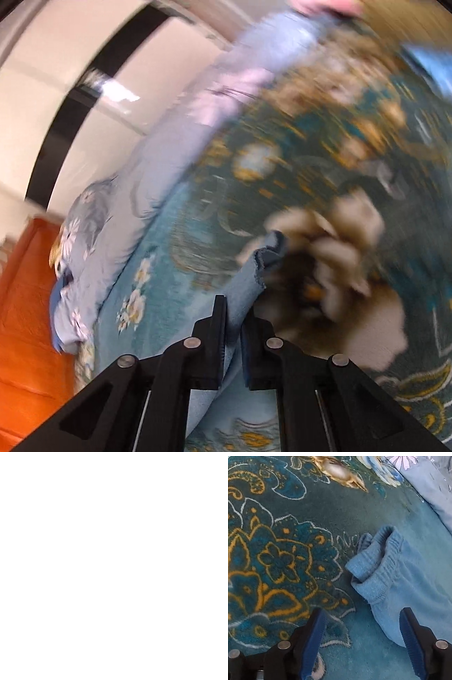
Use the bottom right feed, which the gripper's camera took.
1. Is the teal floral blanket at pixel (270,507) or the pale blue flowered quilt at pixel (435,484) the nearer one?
the teal floral blanket
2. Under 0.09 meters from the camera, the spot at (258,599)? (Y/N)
N
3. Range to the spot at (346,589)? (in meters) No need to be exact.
approximately 0.19 meters
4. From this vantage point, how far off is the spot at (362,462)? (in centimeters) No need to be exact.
approximately 38 centimeters
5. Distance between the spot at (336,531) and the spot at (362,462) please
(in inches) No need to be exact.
approximately 11 inches
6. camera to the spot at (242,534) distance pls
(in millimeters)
approximately 148 millimeters
